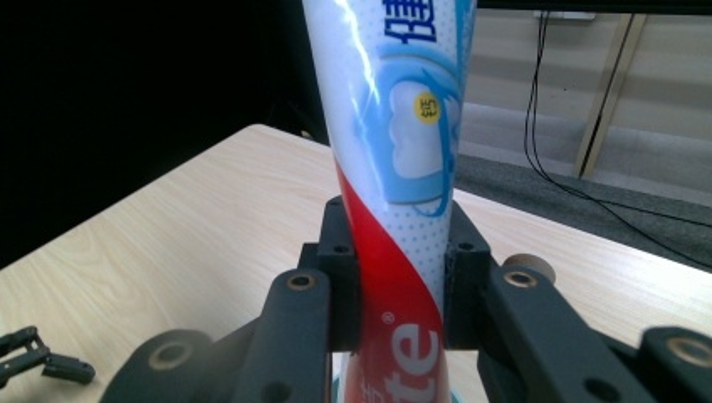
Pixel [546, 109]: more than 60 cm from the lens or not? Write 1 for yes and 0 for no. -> 1
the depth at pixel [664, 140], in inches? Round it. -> It's roughly 47 in from the lens.
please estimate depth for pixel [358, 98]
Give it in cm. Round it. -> Looks like 7 cm.
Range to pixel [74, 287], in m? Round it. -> About 0.45 m from the camera.
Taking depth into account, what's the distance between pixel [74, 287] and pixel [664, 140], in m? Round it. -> Best guess: 1.57 m.
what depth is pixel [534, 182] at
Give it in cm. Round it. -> Looks like 147 cm.
